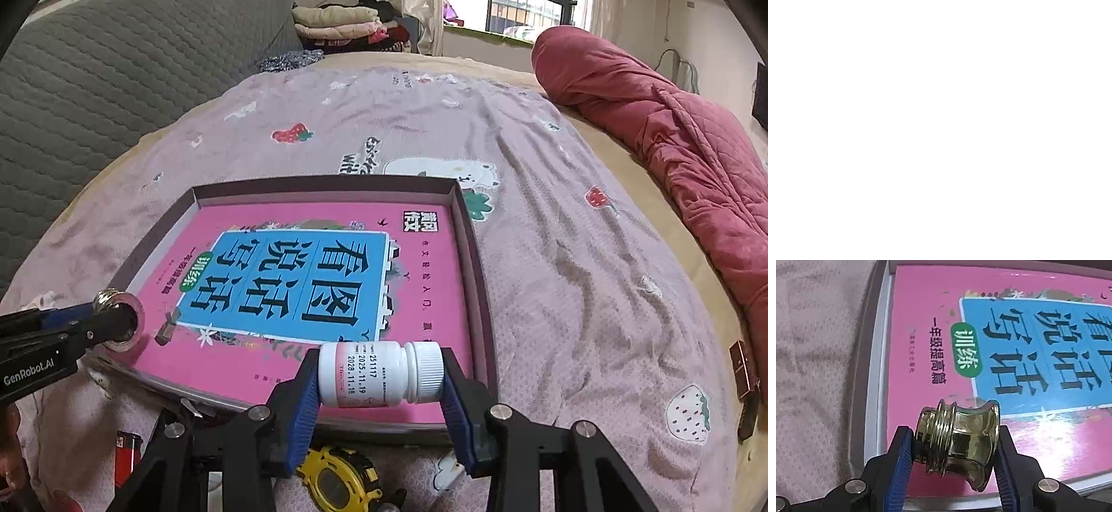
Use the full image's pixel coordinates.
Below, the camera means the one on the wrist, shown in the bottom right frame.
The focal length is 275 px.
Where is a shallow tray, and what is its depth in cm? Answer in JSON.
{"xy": [870, 342], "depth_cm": 18.2}
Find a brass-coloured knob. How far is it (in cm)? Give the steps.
Position in the image: (959, 443)
Endpoints: (914, 441), (997, 447)
Apparent size = √((997 - 914)² + (447 - 441)²) = 83 px
Real size ≈ 3.4 cm
Depth = focal length × real size / apparent size = 275 × 3.4 / 83 = 11.3 cm
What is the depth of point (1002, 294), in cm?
24.5
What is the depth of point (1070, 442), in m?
0.166
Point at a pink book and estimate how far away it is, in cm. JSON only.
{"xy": [1031, 369], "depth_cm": 19.8}
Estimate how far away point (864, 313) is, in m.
0.179
